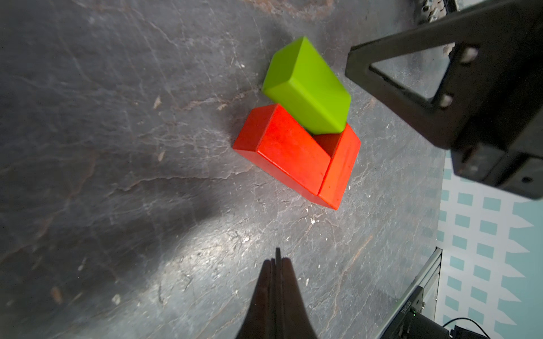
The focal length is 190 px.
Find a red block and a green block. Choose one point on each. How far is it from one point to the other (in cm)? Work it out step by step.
Red block: at (274, 143), depth ~ 10.3 cm
Green block: at (302, 85), depth ~ 11.2 cm
Gap in the image plane ~ 3.7 cm
Depth gap = 11.2 - 10.3 = 0.9 cm
Distance = sqrt(gap in the image plane**2 + depth gap**2) = sqrt(3.7**2 + 0.9**2) = 3.8 cm
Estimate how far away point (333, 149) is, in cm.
13.8
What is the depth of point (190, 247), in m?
0.109
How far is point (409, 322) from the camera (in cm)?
36.3
